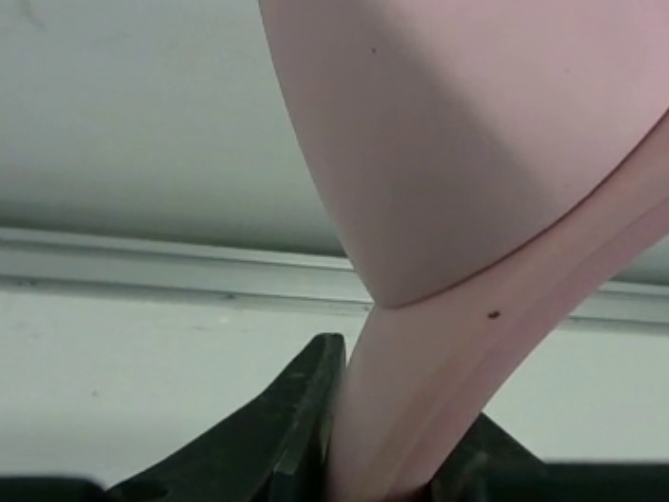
Of pixel (170, 301) and pixel (536, 122), the one in front from the camera's view is pixel (536, 122).
In the real scene, pixel (508, 97) and pixel (221, 369) are separated by 52 centimetres, point to point.
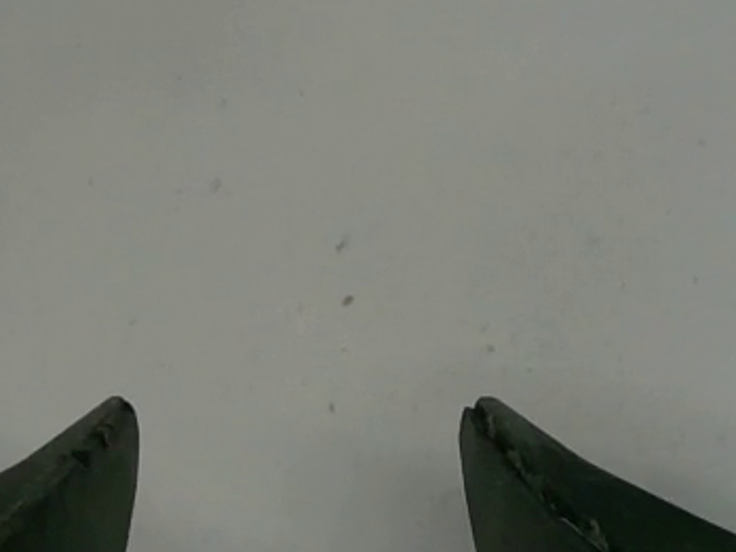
Of pixel (243, 108) and pixel (336, 523), the one in front from the camera's view is pixel (336, 523).
In the real scene, pixel (258, 199) and pixel (395, 116) are separated by 8 centimetres, point to point.
